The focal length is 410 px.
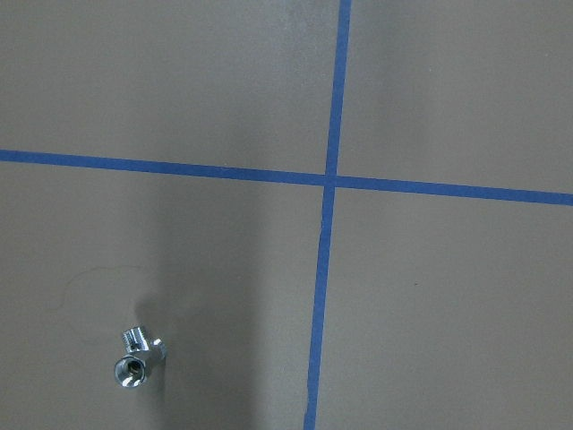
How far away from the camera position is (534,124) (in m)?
0.37

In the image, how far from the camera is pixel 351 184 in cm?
37.0

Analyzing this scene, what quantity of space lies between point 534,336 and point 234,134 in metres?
0.32

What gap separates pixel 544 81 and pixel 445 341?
248 millimetres

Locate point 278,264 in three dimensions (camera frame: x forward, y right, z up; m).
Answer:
(0.371, -0.007, -0.046)

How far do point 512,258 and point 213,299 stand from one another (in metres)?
0.27

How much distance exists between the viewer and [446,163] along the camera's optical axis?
36.8 cm

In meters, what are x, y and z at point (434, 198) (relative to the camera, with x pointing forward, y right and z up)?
(0.369, 0.132, 0.014)

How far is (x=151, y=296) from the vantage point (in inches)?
14.70

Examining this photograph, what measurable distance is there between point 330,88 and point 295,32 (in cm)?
5.9

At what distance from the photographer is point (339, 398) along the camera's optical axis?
371 millimetres

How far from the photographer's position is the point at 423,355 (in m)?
0.37

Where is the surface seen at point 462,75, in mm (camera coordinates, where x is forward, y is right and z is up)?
(367, 156, 123)

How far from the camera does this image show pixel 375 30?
0.37 m

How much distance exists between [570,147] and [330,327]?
26.7 centimetres

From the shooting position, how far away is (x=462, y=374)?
0.37 m

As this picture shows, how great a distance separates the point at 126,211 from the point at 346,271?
0.21 meters

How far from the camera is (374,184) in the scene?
369 mm
